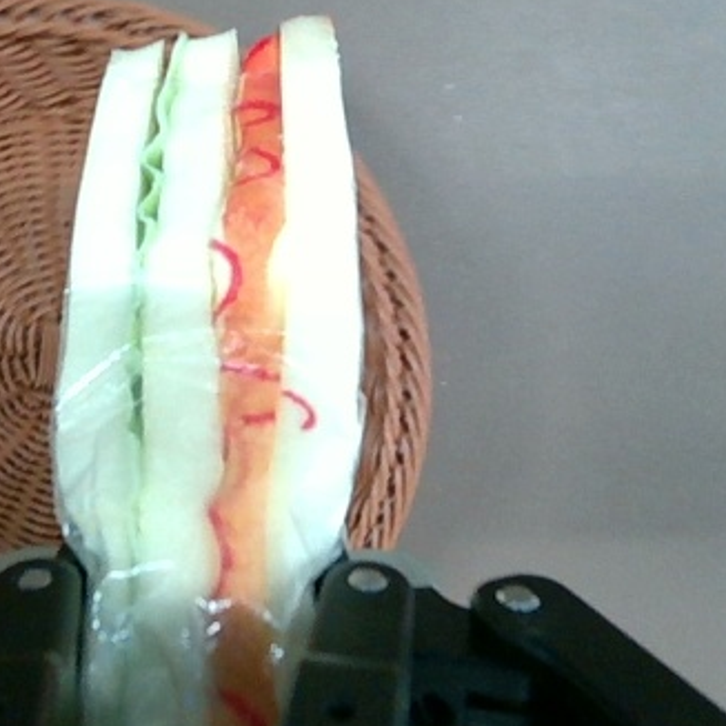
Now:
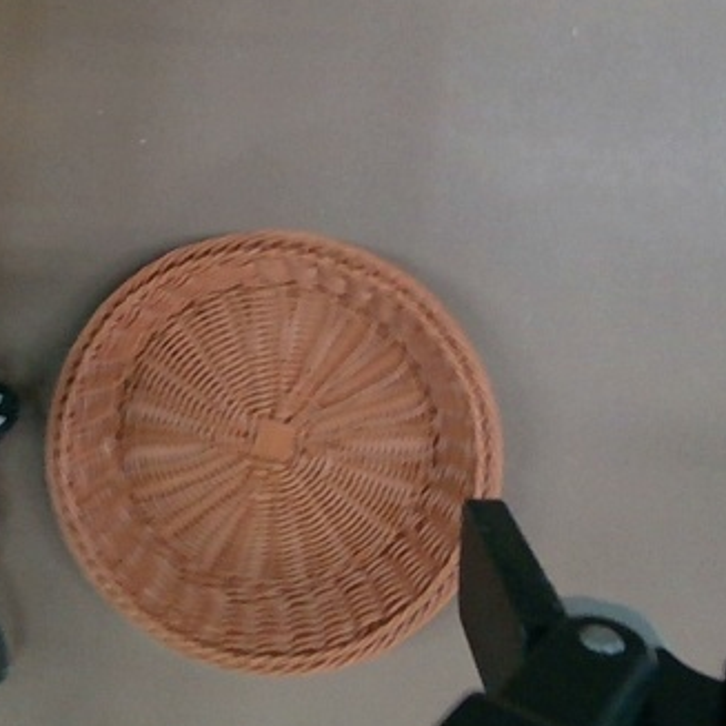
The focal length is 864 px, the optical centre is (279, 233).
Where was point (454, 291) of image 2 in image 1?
hidden
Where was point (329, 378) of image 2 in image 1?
hidden
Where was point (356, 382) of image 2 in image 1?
hidden
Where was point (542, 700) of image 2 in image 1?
on the gripper
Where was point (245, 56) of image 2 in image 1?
out of view
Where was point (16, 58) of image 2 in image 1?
out of view
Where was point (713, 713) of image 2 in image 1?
on the gripper
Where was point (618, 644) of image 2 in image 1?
on the gripper
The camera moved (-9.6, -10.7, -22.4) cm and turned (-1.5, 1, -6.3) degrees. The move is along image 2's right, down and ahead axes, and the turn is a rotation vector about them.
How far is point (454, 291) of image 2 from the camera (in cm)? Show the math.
Same point in image 1: hidden, so can't triangulate
Depth by eye ≈ 59.2 cm
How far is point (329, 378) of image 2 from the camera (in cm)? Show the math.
Same point in image 1: hidden, so can't triangulate
Depth by eye ≈ 58.6 cm
